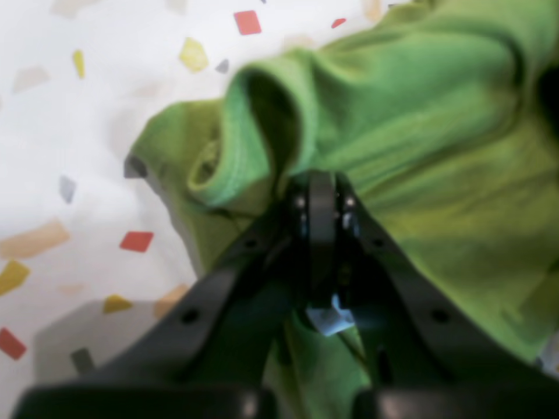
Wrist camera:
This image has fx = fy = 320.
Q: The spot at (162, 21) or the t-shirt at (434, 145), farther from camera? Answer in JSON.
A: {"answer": "t-shirt at (434, 145)"}
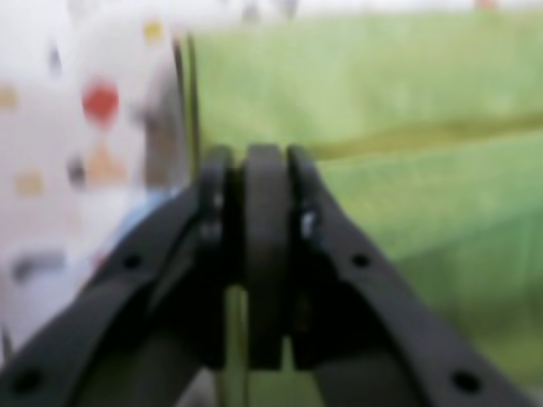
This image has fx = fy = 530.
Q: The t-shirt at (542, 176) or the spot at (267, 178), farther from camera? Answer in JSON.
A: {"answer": "t-shirt at (542, 176)"}
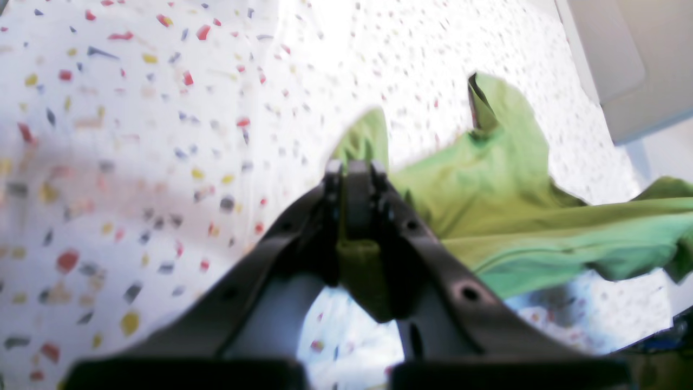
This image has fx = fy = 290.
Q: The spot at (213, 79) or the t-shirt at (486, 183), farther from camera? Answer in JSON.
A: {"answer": "t-shirt at (486, 183)"}
